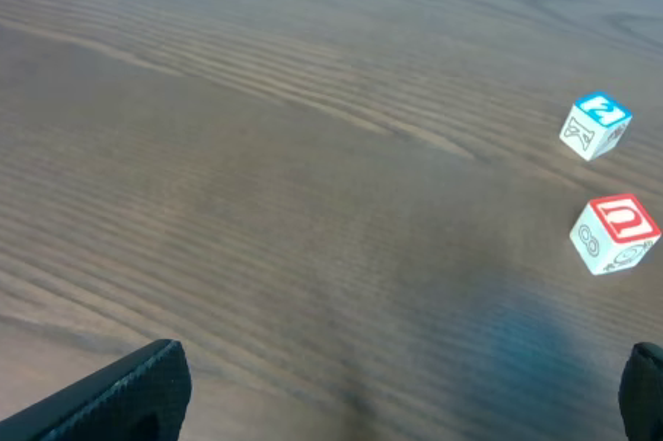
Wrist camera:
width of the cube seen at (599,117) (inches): 1.5
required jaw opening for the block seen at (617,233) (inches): 1.6
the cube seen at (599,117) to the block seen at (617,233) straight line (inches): 3.8
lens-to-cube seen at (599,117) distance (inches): 12.1
